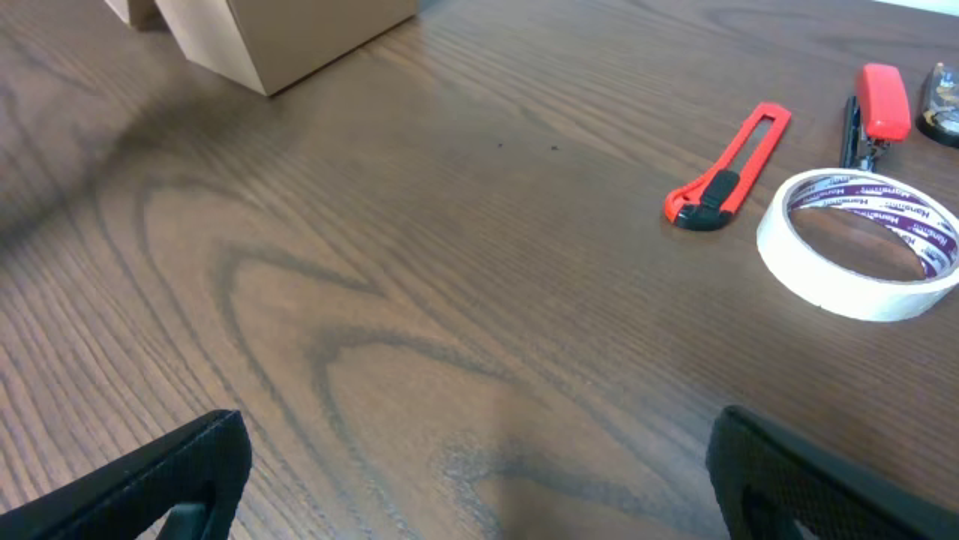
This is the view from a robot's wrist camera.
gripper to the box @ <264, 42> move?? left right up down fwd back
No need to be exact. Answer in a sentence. In the end effector's own frame, reaching the box @ <264, 42> takes a move of 17 centimeters to the left, 7 centimeters up and 35 centimeters forward.
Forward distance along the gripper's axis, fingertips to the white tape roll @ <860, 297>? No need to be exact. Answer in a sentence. For the fingertips to be even with the white tape roll, the arm must advance 14 centimeters.
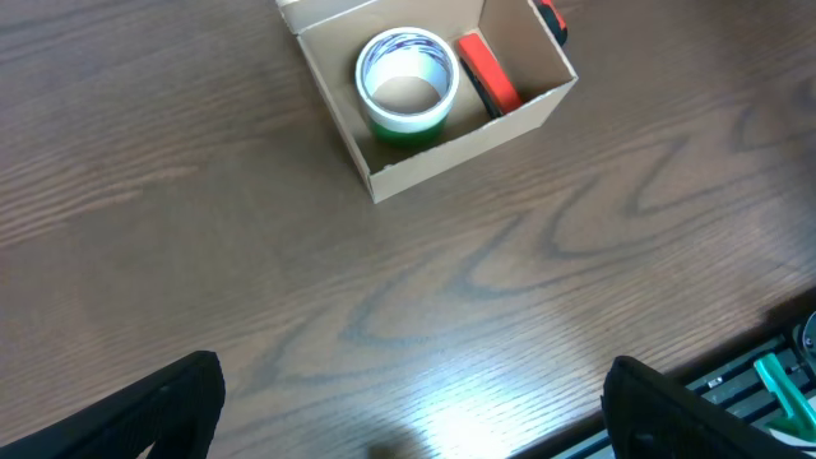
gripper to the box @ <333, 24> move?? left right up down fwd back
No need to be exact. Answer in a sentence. In the end effector's own frame, reaching the box takes a move of 7 centimeters to the left, 7 centimeters up and 32 centimeters forward.
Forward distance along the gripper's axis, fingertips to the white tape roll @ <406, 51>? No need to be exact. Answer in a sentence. For the fingertips to be even with the white tape roll, the arm must advance 35 centimeters.
